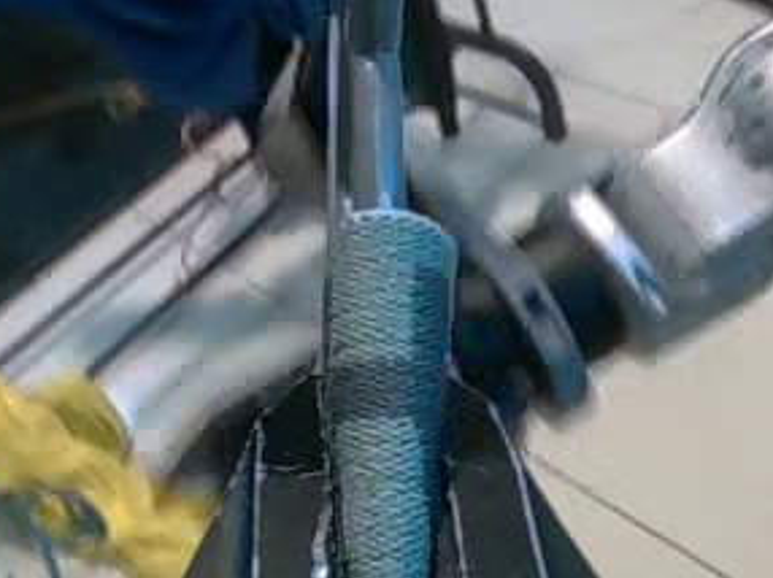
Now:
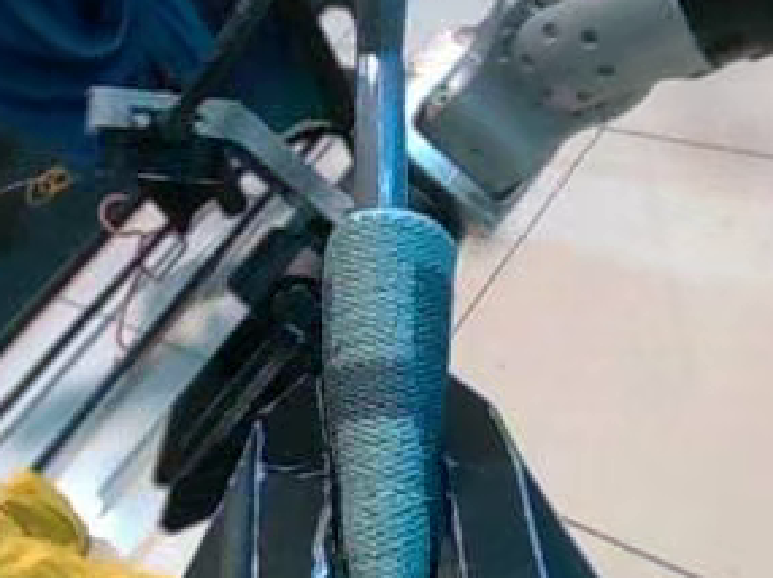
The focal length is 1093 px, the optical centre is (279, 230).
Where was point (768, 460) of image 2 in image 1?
out of view
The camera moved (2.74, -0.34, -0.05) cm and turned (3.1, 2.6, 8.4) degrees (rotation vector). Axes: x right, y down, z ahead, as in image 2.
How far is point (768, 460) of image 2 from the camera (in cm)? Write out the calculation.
Match in image 1: out of view, so can't triangulate
Estimated depth ~ 94.4 cm
